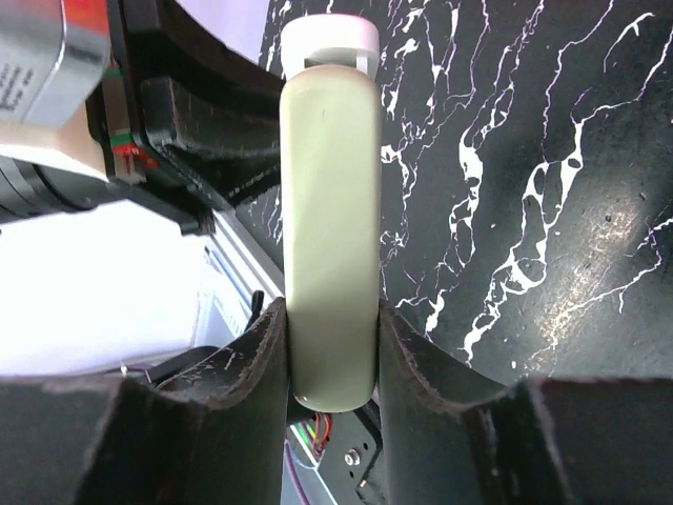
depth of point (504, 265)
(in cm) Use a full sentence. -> Point (504, 265) is at a depth of 25.1 cm.
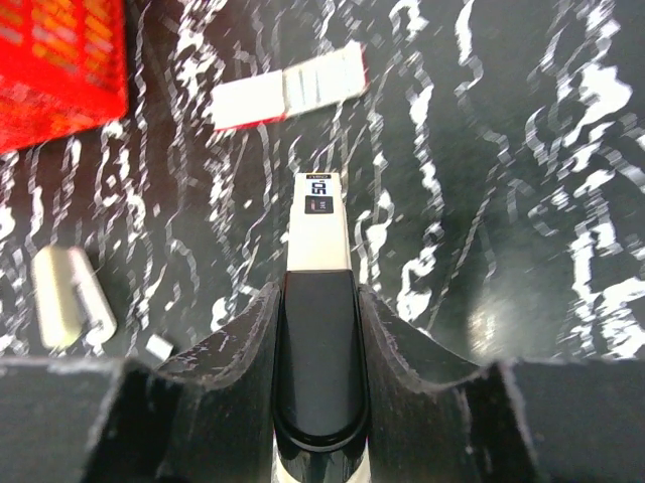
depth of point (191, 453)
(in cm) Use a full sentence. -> Point (191, 453) is at a depth of 5.7 cm.
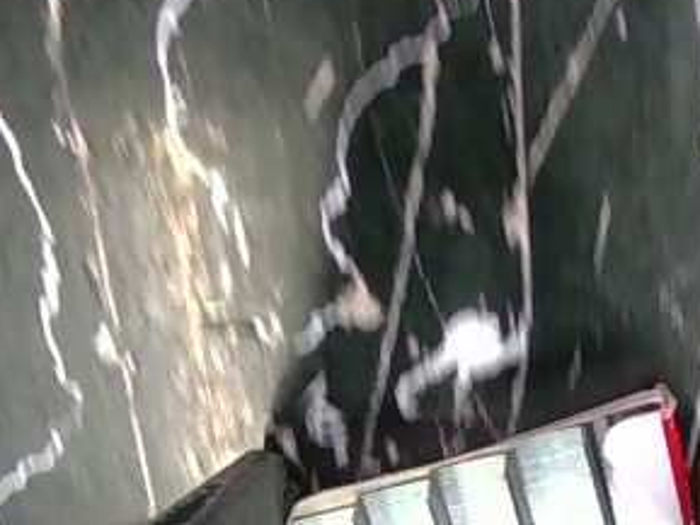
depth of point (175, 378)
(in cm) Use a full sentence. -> Point (175, 378) is at a depth of 15.2 cm.
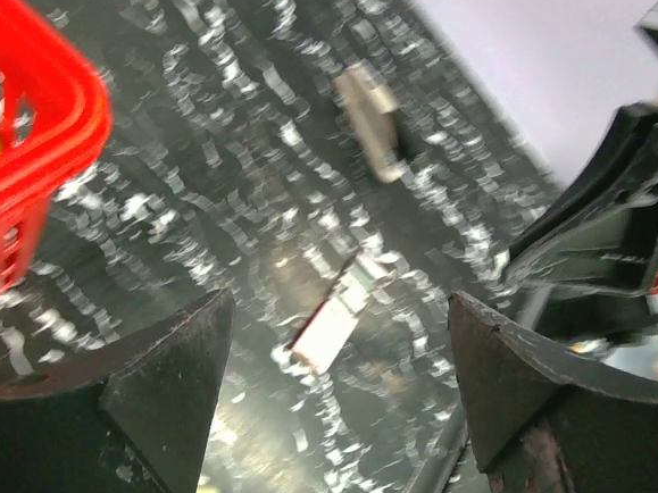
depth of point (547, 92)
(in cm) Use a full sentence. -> Point (547, 92) is at a depth of 73.6 cm.
